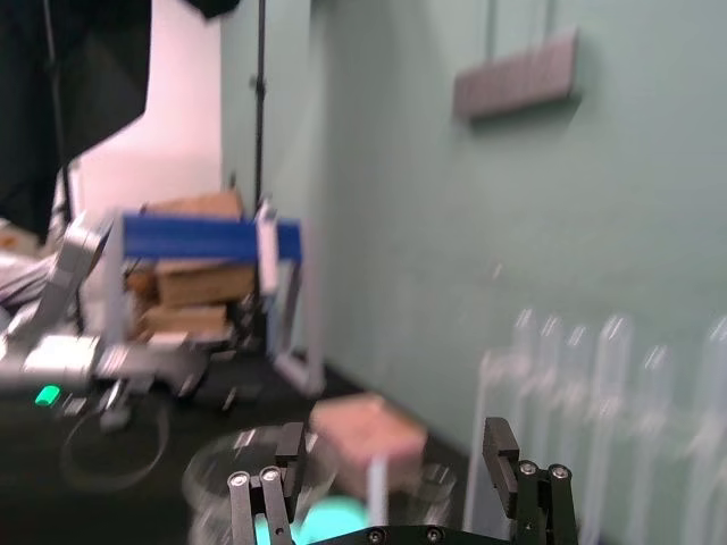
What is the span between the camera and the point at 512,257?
2.635ft

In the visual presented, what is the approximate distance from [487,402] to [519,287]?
512 millimetres

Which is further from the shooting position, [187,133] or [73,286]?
[187,133]

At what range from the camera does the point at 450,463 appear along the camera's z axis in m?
0.52

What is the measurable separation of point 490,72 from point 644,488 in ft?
2.47

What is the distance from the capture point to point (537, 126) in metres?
0.75

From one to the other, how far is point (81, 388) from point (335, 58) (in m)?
1.22

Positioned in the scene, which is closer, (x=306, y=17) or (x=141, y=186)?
(x=306, y=17)

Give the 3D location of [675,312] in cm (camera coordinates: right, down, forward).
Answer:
(40.2, 4.3, 58.0)

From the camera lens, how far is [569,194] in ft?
2.31

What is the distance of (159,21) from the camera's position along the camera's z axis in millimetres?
2366

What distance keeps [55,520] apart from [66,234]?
0.26 m

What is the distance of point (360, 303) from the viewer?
1.26 meters

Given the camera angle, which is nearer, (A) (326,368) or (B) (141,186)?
(A) (326,368)

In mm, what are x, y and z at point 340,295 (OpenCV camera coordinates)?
(-84, 49, 1362)

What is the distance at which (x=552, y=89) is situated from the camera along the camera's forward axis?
0.69 m

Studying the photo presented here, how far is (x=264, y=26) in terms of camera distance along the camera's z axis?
3.895ft

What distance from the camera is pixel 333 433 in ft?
1.58

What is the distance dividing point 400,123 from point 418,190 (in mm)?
184

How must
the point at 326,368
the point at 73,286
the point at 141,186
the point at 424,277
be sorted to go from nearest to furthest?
the point at 73,286 < the point at 326,368 < the point at 424,277 < the point at 141,186

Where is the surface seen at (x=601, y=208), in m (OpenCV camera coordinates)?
(0.347, -0.106, 0.660)

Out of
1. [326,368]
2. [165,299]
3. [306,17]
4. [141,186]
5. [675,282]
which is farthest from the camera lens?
[141,186]

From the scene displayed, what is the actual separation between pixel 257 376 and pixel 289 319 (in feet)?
0.37
